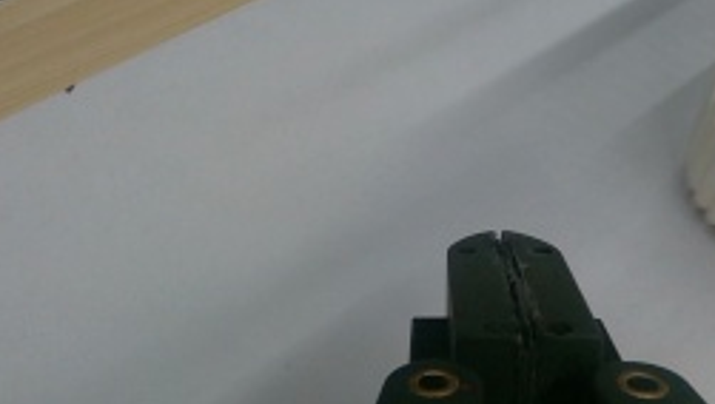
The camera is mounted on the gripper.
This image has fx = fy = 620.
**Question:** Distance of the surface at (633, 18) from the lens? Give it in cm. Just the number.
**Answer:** 21.5

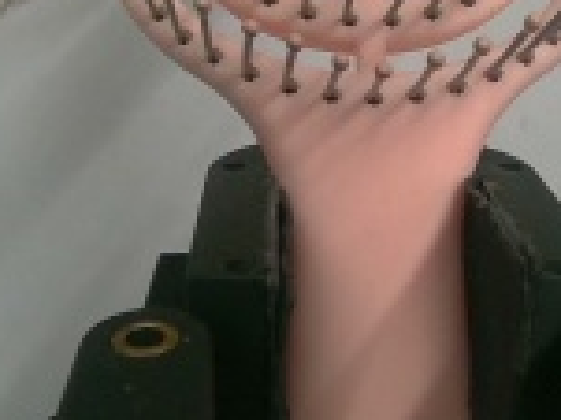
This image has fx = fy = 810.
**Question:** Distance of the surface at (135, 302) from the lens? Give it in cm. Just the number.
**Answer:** 18.1

